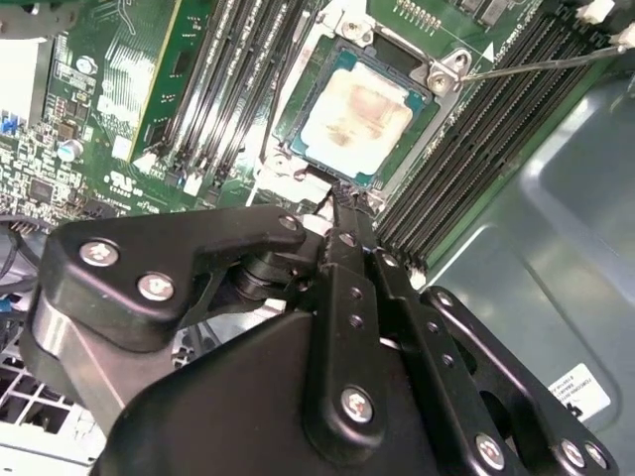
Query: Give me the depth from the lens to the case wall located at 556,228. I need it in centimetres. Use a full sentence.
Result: The case wall located at 556,228 is at a depth of 17.5 cm.
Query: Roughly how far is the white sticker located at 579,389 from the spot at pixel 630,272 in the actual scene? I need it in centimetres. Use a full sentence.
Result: The spot at pixel 630,272 lies at a distance from the white sticker located at 579,389 of about 4.5 cm.
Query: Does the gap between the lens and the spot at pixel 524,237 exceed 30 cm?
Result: No
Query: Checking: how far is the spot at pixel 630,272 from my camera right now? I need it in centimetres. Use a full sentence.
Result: The camera is separated from the spot at pixel 630,272 by 13.8 cm.
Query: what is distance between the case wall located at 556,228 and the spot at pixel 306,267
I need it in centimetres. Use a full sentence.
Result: The distance from the case wall located at 556,228 to the spot at pixel 306,267 is 12.7 cm.
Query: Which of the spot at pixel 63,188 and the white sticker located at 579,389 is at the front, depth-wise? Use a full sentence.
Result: Measured from the camera, the closer of the spot at pixel 63,188 and the white sticker located at 579,389 is the white sticker located at 579,389.
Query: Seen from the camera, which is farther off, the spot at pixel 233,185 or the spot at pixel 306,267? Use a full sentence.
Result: Between the spot at pixel 233,185 and the spot at pixel 306,267, the greater distance from the camera belongs to the spot at pixel 233,185.
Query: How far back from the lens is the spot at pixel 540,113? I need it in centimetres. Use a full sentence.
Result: The distance from the camera to the spot at pixel 540,113 comes out to 18.9 cm.
